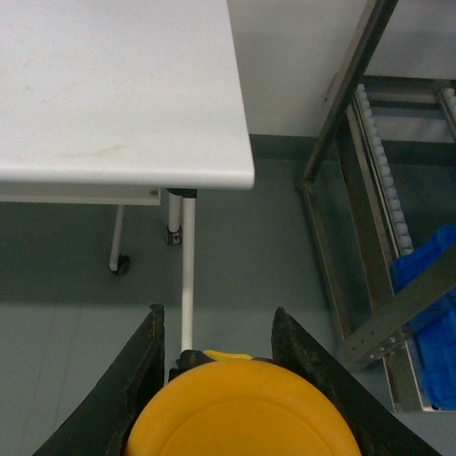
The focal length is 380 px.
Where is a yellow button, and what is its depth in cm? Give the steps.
Pixel: (228, 408)
Opposite edges: (145, 407), (333, 407)
Size in the image = 333 − 145 = 188 px
True size ≈ 3.3 cm
Depth = focal length × true size ÷ size in the image = 380 × 3.3 ÷ 188 = 6.7 cm
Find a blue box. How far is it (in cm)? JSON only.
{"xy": [447, 328], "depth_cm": 68.8}
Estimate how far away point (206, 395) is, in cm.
6.6
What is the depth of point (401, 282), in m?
0.824
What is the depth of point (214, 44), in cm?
52.4
